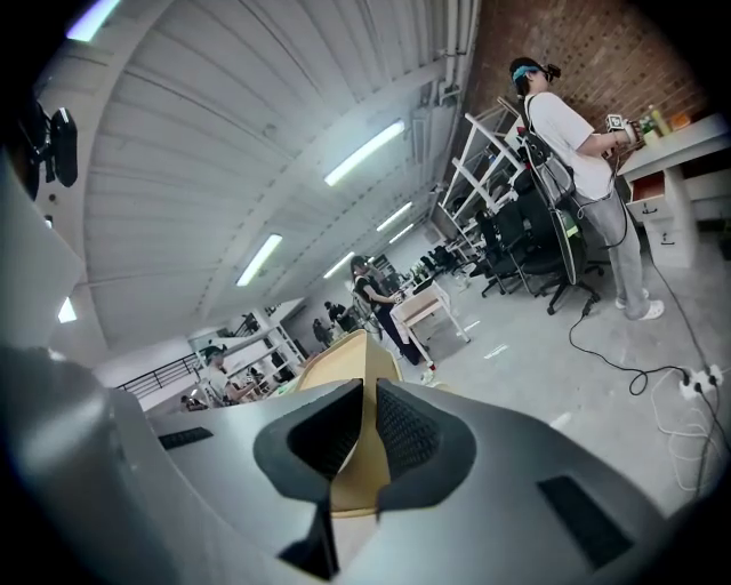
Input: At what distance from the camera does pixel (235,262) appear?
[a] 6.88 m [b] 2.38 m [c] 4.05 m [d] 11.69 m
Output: b
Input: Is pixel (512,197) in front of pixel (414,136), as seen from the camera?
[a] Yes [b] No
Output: a
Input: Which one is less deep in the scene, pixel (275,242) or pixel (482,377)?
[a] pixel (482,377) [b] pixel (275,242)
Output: a
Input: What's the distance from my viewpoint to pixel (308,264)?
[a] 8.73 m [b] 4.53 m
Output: b
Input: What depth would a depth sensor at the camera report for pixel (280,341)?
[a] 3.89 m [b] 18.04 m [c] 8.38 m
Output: a
